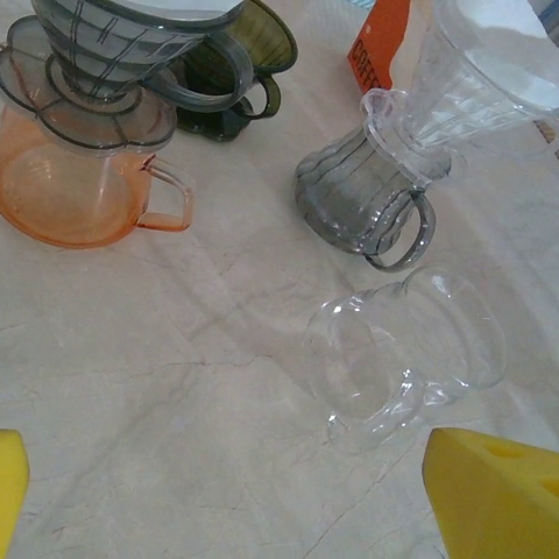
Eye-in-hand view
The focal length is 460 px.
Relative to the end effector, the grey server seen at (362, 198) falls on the right.
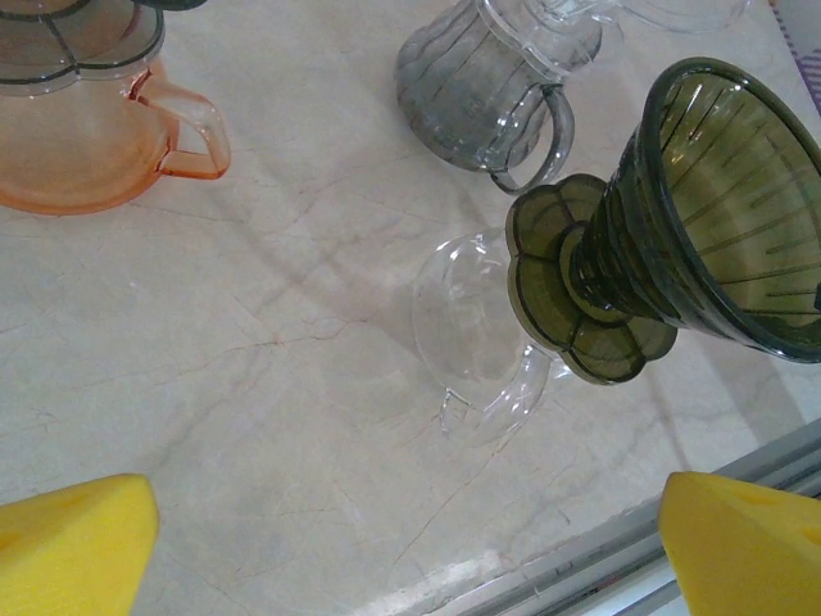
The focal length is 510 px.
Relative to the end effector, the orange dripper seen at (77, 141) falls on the left.
